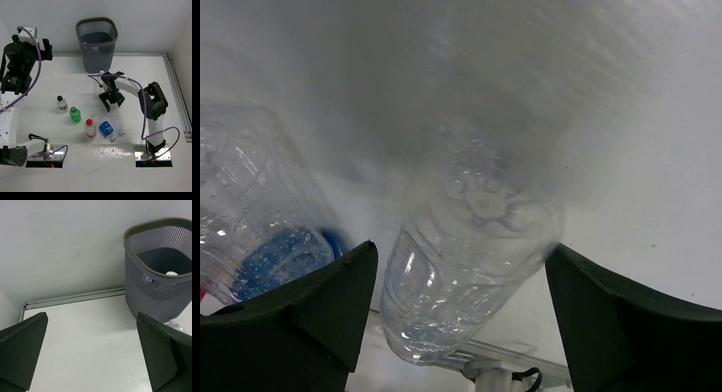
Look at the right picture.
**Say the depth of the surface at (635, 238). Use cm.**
Maybe 19 centimetres.

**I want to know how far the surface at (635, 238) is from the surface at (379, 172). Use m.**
Roughly 0.15 metres in a straight line.

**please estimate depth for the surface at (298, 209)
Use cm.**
20 centimetres, roughly.

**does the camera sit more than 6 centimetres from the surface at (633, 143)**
yes

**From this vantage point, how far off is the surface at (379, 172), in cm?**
17 centimetres from the camera.

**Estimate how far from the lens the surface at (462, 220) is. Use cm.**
About 18 centimetres.

